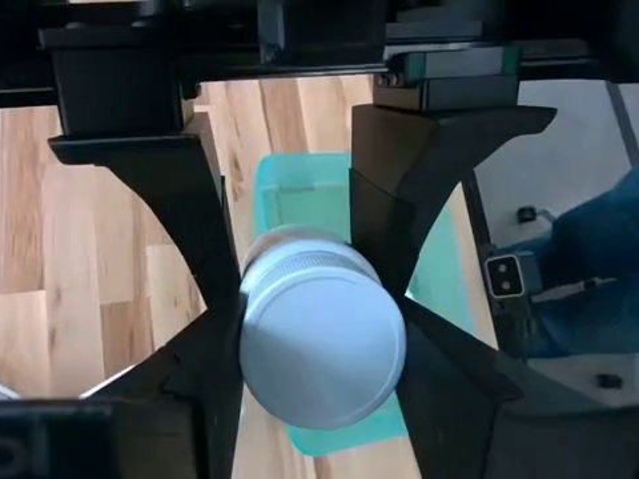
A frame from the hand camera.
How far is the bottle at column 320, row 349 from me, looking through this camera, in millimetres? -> 92 mm, roughly.
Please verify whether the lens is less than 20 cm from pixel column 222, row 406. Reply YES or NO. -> YES.
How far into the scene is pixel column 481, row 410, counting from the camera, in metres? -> Looks like 0.067 m.
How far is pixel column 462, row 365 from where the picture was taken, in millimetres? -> Approximately 73 mm.
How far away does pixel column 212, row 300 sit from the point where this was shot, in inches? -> 4.4 in from the camera.
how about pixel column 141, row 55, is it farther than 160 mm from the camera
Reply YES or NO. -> NO.
